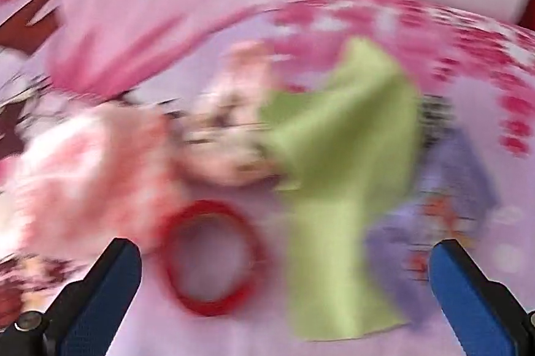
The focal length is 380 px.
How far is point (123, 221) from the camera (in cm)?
17.4
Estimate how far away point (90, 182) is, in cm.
16.9
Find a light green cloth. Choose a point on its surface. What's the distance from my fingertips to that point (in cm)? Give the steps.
Where the fingertips would meet: pixel (281, 237), depth ≈ 13.1 cm
Light green cloth: pixel (343, 142), depth ≈ 18.1 cm
Forward = object depth − fingertip depth = 18.1 − 13.1 = 5.0 cm
Right of the fingertips ≈ 3.0 cm
Down from the fingertips ≈ -3.3 cm
Straight-line distance = √(forward² + right² + down²) = √(5.0² + 3.0² + (-3.3)²) = 6.7 cm
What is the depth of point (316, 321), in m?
0.173
